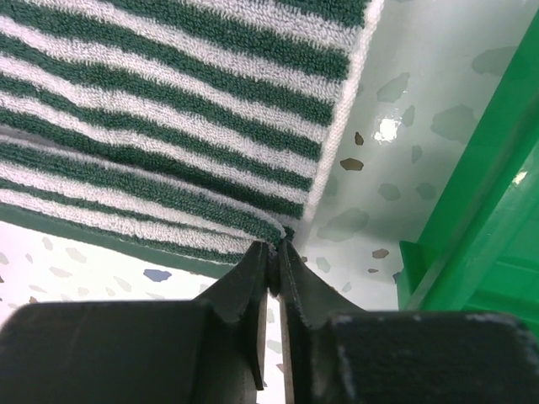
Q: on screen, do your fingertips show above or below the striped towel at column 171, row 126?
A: Below
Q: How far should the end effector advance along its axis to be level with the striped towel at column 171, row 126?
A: Approx. 4 cm
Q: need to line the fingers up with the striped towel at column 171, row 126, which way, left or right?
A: Left
